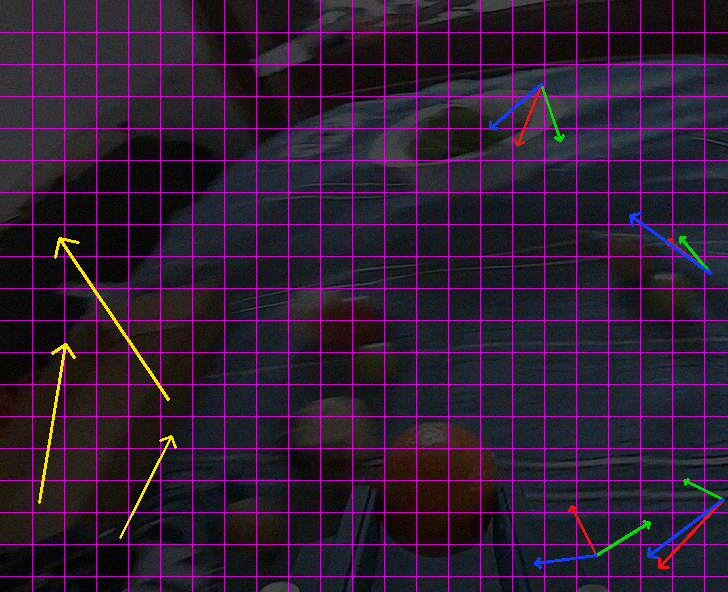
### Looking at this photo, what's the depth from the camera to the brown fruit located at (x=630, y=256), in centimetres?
Approx. 23.8 cm.

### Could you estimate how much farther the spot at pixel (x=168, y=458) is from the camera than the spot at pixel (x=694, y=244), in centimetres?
Approx. 5.0 cm.

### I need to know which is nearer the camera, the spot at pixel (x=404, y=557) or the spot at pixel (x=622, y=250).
The spot at pixel (x=404, y=557).

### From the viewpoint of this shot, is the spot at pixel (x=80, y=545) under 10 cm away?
No.

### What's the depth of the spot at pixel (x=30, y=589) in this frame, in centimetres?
Approx. 13.2 cm.

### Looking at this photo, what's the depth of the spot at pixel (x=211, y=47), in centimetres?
Approx. 133.9 cm.

